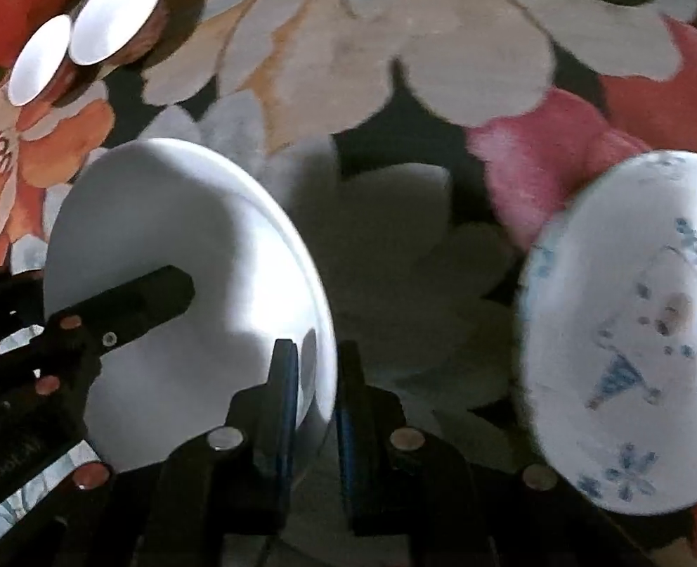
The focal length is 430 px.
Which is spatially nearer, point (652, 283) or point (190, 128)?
point (652, 283)

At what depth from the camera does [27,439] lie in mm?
73

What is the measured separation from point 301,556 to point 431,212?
0.828 feet

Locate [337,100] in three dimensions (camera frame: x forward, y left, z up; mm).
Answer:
(281, 6, 126)

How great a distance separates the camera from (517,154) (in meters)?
0.248

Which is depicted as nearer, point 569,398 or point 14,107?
point 569,398

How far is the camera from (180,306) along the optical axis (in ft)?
0.452

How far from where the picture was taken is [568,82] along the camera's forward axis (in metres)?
0.240

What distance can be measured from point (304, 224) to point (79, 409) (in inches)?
8.14

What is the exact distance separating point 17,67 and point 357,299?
17.86 inches

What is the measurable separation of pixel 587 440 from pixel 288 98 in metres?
0.293

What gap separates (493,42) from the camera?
25.5 centimetres

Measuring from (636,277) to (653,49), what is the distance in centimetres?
17.8

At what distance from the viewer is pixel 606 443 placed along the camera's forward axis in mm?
197

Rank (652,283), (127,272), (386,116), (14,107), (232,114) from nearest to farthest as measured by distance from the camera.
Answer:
(127,272)
(652,283)
(386,116)
(232,114)
(14,107)

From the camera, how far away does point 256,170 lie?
29.4 cm

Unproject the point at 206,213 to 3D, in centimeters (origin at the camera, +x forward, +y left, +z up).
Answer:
(12.6, 4.3, 2.1)

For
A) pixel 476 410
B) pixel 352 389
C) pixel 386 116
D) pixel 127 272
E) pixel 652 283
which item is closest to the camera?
pixel 352 389

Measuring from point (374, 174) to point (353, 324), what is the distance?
0.096 metres

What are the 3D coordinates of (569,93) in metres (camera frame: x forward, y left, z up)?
(0.240, -0.150, 0.122)

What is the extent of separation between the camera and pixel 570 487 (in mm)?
67

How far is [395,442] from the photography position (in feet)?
0.266
